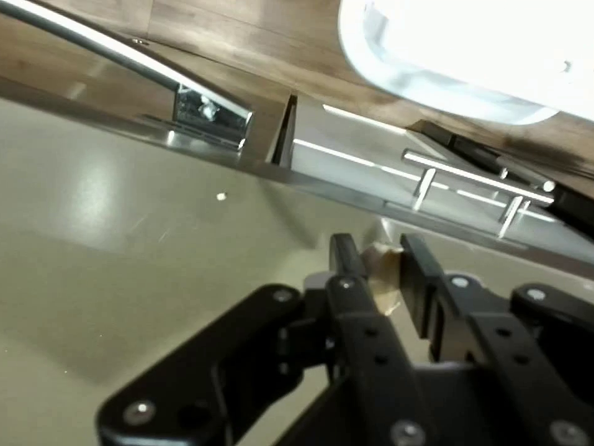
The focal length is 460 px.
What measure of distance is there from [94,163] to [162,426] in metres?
0.188

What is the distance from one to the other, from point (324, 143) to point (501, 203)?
0.576ft

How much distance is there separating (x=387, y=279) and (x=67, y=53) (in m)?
0.291

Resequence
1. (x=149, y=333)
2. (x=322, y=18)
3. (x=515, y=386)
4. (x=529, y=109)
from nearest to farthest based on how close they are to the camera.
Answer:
1. (x=515, y=386)
2. (x=149, y=333)
3. (x=529, y=109)
4. (x=322, y=18)

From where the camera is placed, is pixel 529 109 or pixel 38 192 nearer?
pixel 38 192

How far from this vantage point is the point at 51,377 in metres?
0.280

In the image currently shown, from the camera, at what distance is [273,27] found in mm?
1071

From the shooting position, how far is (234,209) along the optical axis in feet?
0.798

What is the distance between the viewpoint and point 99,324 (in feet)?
0.877

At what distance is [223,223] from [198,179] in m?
0.027

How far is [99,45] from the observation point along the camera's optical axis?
1.024 ft

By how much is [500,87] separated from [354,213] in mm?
163

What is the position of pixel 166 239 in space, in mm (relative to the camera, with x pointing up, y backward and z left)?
(-9, -249, 72)

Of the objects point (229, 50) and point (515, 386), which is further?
point (229, 50)

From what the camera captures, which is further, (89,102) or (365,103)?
(365,103)

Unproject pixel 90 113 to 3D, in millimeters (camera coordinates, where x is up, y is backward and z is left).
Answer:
(58, -241, 109)

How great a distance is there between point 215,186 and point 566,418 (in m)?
0.194

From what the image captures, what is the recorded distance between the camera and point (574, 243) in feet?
1.407

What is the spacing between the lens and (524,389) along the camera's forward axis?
0.080m

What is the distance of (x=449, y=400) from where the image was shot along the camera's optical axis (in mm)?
88

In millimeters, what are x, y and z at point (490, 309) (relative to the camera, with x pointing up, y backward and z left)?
(-22, -117, -50)

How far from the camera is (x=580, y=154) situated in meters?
1.145

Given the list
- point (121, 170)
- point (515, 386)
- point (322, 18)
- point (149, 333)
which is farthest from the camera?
point (322, 18)
